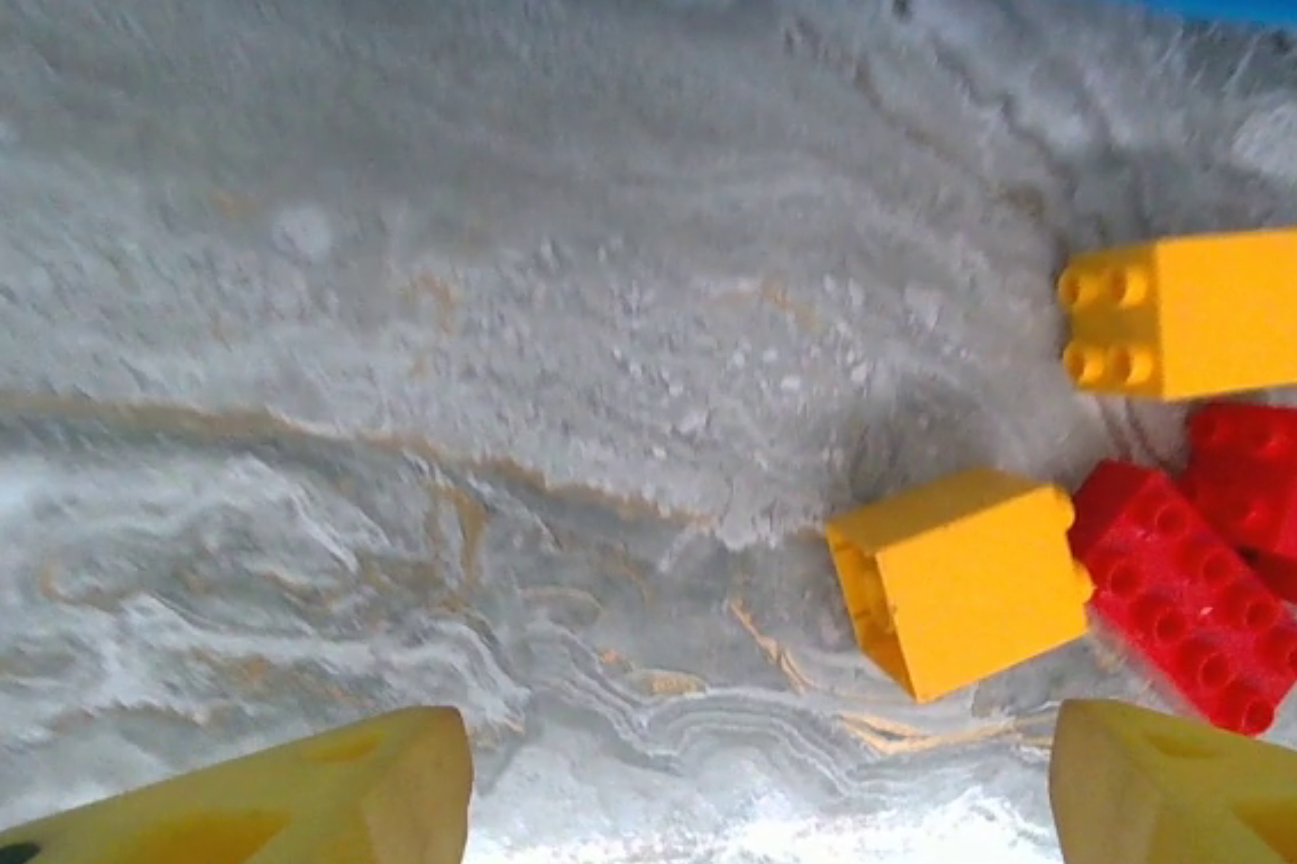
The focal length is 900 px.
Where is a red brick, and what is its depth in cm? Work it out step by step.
Pixel: (1192, 594)
Opposite edges: (1080, 489), (1278, 705)
Span in pixels = sqrt((1278 - 1080)^2 + (705 - 489)^2) = 293 px
Physical span: about 6.6 cm
Depth = focal length * physical span / span in pixels = 900 * 6.6 / 293 = 20.3 cm
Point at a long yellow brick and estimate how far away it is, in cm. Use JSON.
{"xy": [1261, 312], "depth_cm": 18.0}
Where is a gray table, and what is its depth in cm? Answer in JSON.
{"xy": [344, 324], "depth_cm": 17.1}
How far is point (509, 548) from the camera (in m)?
0.181
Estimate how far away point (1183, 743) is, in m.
0.078
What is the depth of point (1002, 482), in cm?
18.5
